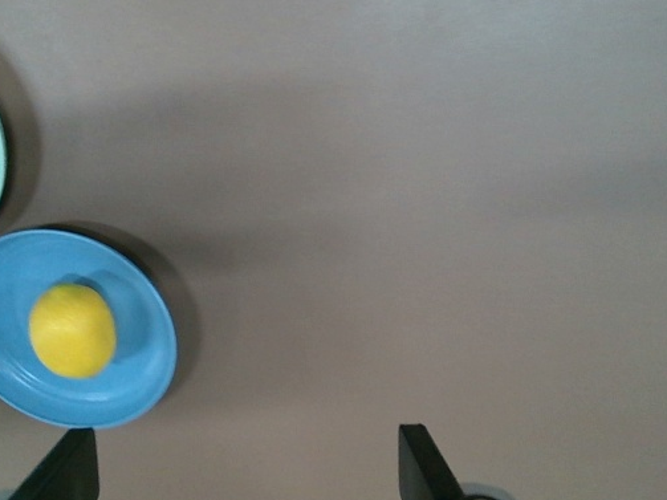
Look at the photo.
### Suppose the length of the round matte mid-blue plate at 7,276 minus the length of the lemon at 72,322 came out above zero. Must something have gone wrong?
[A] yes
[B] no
[B]

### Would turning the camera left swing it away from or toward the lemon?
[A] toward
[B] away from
[A]

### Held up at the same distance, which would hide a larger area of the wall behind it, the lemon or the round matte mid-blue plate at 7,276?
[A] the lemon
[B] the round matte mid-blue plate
[B]

